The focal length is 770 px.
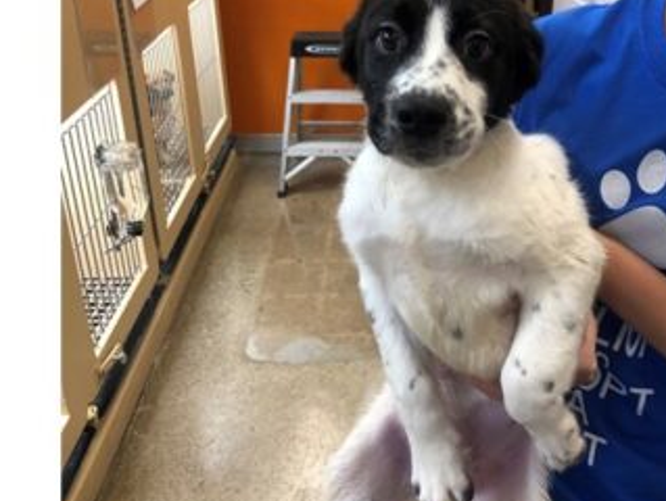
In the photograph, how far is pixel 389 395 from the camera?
1320 mm

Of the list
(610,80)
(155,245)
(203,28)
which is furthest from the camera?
(203,28)

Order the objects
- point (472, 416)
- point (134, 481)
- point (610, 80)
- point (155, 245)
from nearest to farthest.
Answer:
1. point (610, 80)
2. point (472, 416)
3. point (134, 481)
4. point (155, 245)

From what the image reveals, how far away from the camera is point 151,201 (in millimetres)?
2637

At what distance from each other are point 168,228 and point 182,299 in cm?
30

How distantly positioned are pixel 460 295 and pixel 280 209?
269cm

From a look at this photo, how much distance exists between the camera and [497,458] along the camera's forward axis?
3.95ft

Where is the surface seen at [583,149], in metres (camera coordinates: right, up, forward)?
(0.33, 0.13, 1.00)

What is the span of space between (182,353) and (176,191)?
0.71 m

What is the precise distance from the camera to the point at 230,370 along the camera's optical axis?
263 cm

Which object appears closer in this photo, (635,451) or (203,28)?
(635,451)

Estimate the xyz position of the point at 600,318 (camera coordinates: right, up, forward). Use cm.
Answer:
(37, -10, 106)

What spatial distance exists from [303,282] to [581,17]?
2.16 metres

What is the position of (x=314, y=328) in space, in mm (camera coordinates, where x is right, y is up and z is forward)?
(-64, -277, 2799)

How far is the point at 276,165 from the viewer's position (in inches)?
161

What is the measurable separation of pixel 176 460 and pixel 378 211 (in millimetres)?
1504

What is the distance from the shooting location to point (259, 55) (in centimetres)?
395

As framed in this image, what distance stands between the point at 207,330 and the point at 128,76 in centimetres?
94

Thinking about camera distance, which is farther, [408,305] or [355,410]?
[355,410]

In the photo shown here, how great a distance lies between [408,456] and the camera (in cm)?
128

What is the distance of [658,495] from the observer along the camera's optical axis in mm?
980

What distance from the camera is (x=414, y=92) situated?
85 centimetres

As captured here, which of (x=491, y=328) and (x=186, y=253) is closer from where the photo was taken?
(x=491, y=328)
